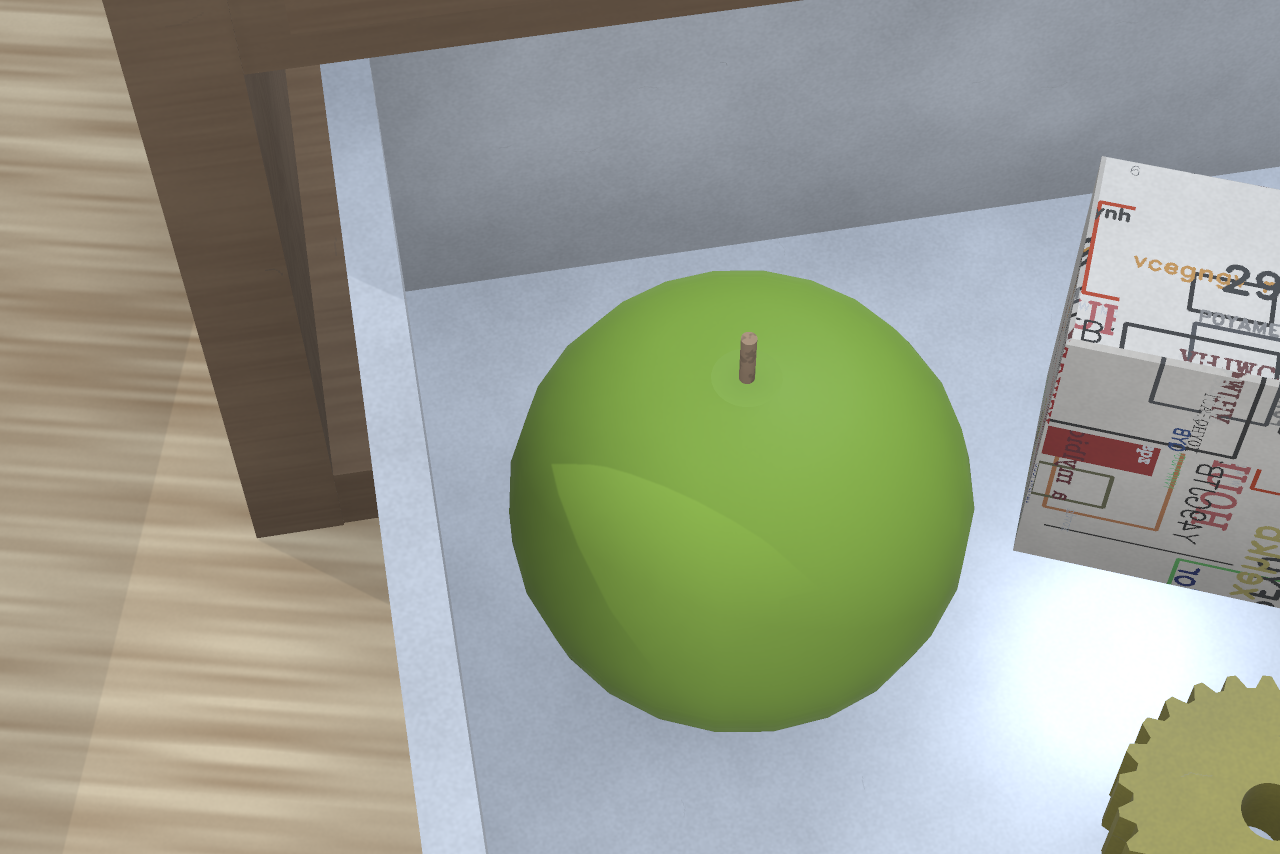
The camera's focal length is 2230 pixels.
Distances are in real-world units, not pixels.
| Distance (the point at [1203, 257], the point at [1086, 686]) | 8.0 cm |
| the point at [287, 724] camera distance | 41.4 cm |
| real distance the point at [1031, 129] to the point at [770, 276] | 9.5 cm |
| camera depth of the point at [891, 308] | 44.1 cm |
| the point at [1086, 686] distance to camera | 39.4 cm |
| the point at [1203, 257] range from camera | 36.4 cm |
